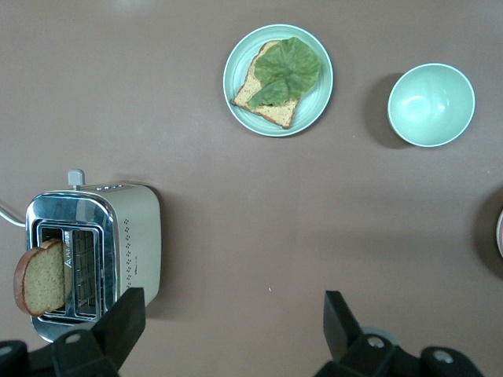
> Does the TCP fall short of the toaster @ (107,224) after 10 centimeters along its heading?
Yes
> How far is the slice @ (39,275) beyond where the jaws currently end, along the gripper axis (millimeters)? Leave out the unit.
276
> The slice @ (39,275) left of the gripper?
Yes
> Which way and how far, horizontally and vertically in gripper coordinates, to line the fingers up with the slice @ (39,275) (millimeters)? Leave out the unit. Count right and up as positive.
[-308, -86]
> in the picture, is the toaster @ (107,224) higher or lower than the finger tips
Higher
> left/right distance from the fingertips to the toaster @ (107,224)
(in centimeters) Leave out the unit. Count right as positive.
-20.9
